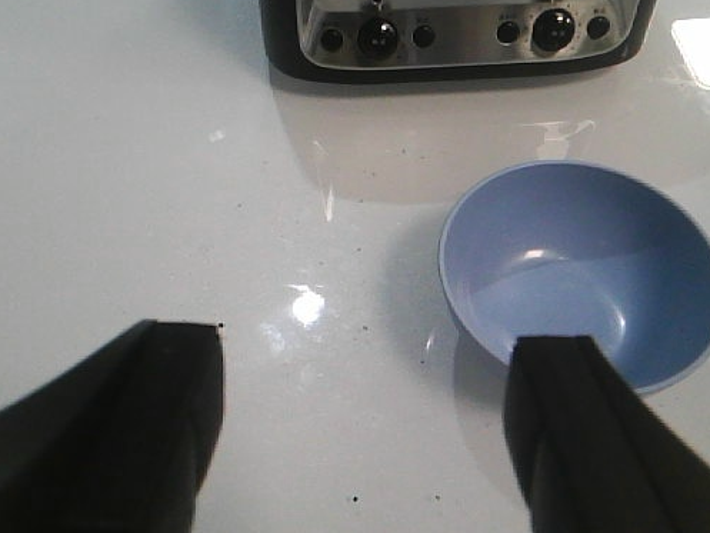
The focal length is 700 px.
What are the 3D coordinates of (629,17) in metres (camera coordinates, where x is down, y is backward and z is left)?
(-0.161, -0.442, -0.178)

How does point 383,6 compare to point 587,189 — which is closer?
point 587,189

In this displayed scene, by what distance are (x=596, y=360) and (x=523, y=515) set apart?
0.246 meters

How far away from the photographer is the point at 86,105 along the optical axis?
484 millimetres

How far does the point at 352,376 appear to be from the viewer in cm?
36.5

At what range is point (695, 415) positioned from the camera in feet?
1.145

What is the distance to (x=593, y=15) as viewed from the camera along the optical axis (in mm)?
441

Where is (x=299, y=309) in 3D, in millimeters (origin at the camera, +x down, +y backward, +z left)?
(23, -388, 30)

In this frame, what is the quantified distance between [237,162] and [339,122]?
0.074 metres

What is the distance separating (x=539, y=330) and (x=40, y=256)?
0.932 feet

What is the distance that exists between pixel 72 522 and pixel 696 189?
1.421 feet

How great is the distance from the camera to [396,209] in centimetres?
42.6

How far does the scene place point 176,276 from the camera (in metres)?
0.402

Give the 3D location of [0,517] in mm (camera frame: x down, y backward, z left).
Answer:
(24, -70, 34)

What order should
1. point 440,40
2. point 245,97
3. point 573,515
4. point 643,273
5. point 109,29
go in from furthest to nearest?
point 109,29
point 245,97
point 440,40
point 643,273
point 573,515

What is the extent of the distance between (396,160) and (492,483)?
20.7 centimetres

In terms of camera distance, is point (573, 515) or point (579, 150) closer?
point (573, 515)

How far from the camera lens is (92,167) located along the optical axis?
0.451 meters

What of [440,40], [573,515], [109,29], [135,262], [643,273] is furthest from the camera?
[109,29]

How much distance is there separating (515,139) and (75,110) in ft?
0.982

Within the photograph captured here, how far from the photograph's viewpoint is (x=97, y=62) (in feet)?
1.672

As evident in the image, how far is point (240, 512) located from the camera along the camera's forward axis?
1.082ft

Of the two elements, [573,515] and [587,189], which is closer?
[573,515]
